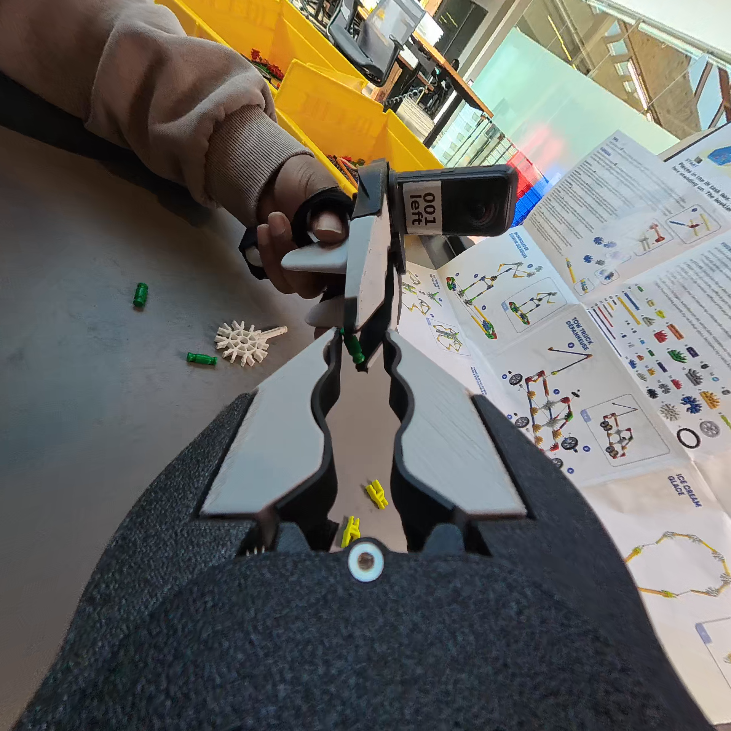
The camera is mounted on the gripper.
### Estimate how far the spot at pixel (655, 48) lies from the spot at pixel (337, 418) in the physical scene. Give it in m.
5.95 m

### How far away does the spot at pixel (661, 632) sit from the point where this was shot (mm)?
276 mm

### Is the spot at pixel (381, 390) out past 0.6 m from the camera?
no

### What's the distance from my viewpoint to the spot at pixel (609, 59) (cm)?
380 cm

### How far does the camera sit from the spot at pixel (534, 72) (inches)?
167 in

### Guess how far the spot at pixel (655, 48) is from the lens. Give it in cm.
352 cm

